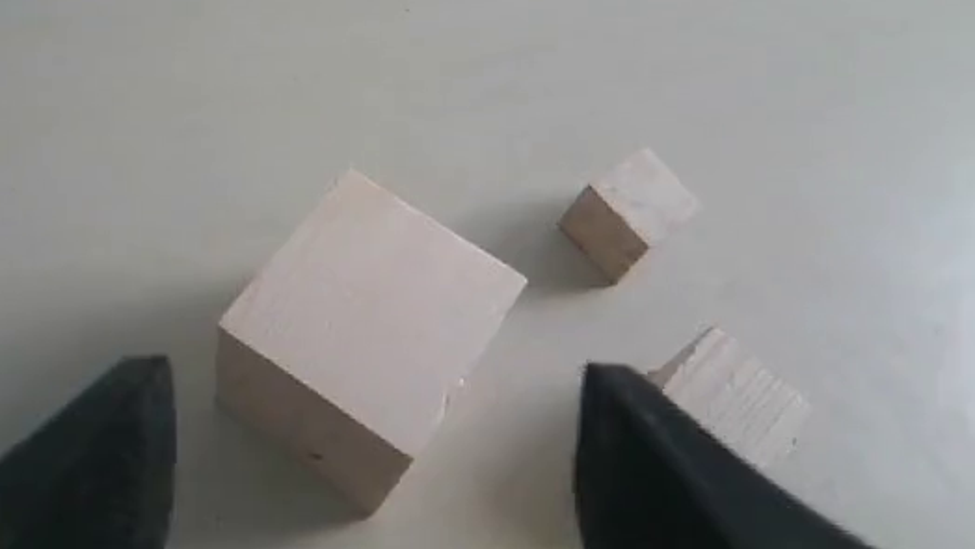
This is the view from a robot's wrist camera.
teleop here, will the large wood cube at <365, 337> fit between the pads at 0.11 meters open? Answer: yes
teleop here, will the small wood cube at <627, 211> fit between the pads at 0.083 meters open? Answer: yes
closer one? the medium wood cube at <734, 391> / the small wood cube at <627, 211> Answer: medium wood cube
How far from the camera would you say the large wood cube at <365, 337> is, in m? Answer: 0.306
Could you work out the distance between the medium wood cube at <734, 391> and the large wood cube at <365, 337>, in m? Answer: 0.144
